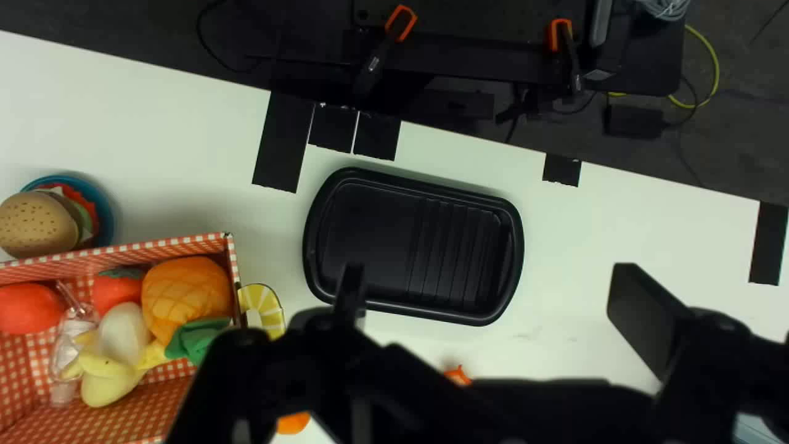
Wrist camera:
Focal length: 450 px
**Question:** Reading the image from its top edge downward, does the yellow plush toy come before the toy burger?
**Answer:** No.

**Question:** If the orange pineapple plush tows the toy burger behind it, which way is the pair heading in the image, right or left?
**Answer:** Right.

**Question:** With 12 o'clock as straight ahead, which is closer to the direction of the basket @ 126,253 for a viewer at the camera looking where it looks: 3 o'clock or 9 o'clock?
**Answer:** 9 o'clock.

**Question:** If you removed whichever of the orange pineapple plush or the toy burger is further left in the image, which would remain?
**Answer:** The orange pineapple plush.

